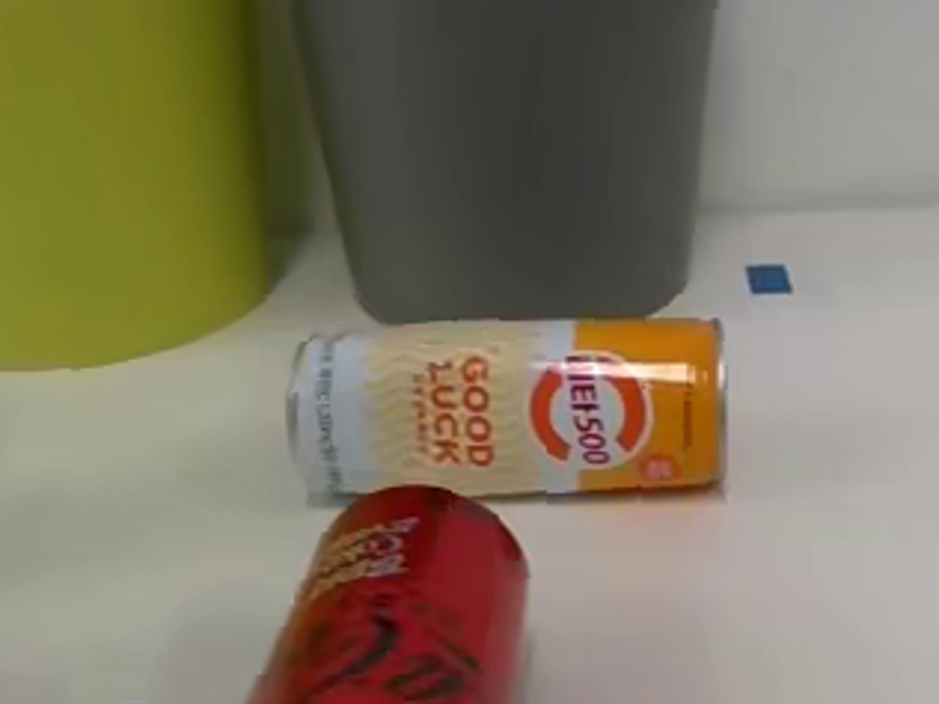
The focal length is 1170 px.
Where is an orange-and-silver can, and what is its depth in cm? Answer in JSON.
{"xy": [631, 405], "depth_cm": 34.7}
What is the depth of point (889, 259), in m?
0.565
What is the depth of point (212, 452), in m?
0.414
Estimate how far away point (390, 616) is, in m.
0.231
